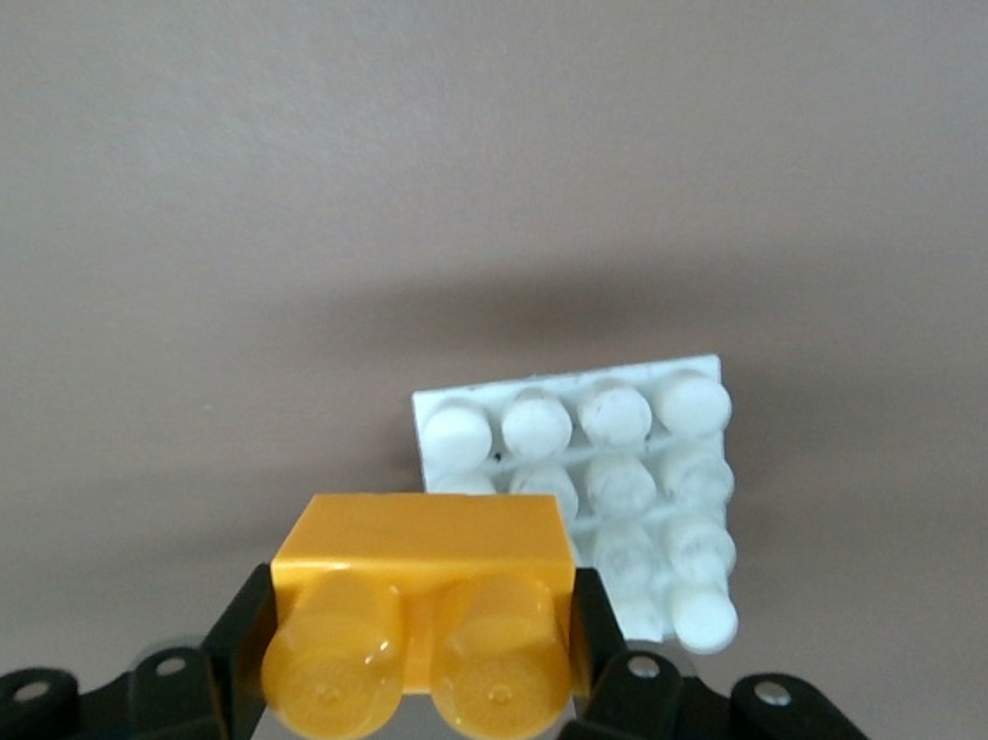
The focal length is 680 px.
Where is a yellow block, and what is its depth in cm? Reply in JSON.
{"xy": [435, 596], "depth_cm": 13.4}
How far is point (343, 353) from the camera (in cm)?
27.8
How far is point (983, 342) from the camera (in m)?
0.291
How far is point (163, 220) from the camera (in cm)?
26.2
